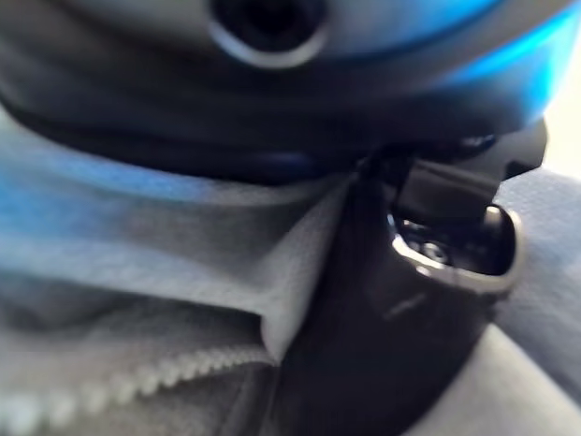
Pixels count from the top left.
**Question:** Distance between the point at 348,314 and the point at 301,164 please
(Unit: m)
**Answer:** Around 0.036m, point to point.

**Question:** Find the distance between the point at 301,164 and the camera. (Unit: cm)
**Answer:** That's 6.6cm.

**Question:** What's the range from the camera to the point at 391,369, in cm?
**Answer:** Looks like 6.0cm.

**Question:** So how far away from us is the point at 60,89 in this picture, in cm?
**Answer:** Around 5.4cm.

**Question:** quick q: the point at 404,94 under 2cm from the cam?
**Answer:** no

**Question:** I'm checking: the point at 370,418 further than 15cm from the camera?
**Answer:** no

